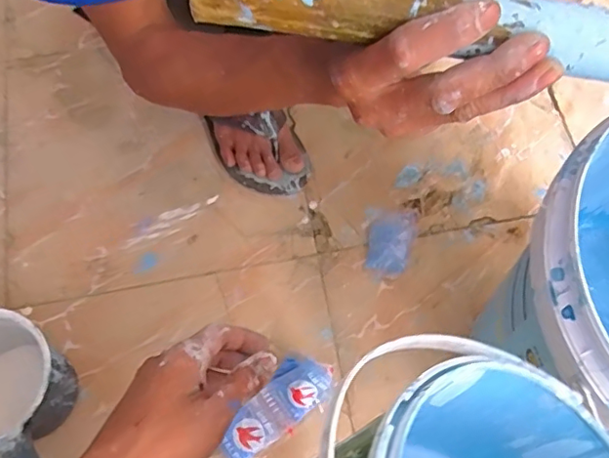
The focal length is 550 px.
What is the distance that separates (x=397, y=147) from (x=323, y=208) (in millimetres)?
142

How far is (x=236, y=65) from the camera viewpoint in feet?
1.426

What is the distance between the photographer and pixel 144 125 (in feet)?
2.773

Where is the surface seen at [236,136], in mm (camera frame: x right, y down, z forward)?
(-92, -126, 781)

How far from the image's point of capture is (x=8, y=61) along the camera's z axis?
35.47 inches

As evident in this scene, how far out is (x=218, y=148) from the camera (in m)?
0.806

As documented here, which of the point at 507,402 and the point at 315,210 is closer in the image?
the point at 507,402

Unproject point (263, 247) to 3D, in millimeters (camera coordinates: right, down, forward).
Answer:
(-54, 26, 748)

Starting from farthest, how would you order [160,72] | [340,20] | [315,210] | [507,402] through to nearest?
[315,210]
[160,72]
[507,402]
[340,20]

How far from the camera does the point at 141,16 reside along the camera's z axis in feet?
1.586

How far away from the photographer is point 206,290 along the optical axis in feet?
2.385

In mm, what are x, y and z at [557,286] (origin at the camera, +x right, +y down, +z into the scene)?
(169, 38, 358)

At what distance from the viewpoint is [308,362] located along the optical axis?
658 mm

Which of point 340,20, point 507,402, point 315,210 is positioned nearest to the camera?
point 340,20

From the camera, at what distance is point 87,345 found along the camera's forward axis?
28.02 inches

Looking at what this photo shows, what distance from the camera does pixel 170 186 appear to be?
80.9 centimetres

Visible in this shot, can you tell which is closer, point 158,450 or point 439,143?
point 158,450

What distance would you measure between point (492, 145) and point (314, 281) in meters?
0.332

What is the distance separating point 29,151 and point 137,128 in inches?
6.05

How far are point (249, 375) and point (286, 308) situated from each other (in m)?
0.333

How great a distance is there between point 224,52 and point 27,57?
609 mm

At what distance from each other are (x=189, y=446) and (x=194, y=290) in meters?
0.399

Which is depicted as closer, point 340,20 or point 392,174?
point 340,20
